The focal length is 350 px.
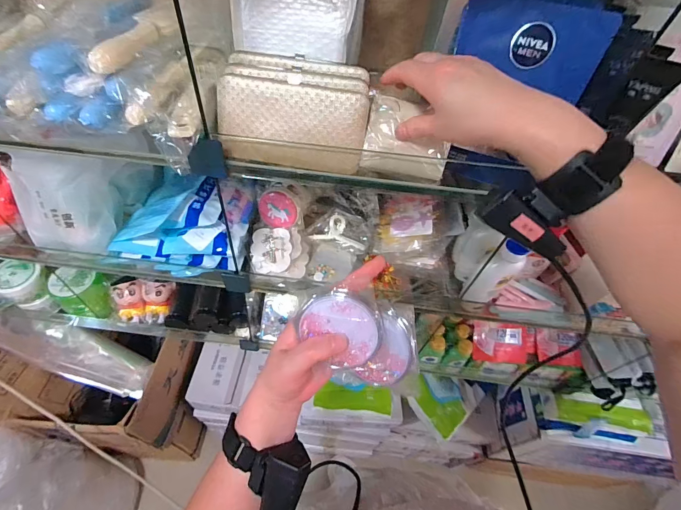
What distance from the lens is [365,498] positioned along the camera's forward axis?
0.408m

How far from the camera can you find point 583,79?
0.336 meters

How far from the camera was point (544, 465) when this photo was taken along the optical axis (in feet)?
3.565

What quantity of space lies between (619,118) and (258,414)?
413 millimetres

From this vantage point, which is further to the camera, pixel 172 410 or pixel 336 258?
pixel 172 410

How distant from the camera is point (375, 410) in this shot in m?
0.885

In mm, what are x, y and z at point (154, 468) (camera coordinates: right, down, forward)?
(-685, 784, 1218)

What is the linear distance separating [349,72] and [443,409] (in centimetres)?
86.8

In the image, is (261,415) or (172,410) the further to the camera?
(172,410)

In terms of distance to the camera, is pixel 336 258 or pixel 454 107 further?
pixel 336 258

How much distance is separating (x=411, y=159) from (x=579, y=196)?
0.521ft

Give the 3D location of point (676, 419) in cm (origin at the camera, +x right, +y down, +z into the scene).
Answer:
(22.2, 10.9, 24.3)

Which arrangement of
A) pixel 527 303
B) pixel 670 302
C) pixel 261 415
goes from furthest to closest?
pixel 527 303, pixel 261 415, pixel 670 302

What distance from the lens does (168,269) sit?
0.572 metres

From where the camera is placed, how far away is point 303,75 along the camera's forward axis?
1.177ft

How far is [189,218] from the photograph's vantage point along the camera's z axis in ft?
1.775

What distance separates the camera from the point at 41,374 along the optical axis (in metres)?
0.801

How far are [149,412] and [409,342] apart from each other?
83.9 cm

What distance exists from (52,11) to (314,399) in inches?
33.42

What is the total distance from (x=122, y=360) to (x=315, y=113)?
873mm

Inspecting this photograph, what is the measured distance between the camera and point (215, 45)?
419 millimetres

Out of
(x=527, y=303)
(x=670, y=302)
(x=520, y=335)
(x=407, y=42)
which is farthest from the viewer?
(x=520, y=335)

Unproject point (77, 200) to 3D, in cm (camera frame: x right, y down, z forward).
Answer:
(-37.4, -7.8, 47.7)
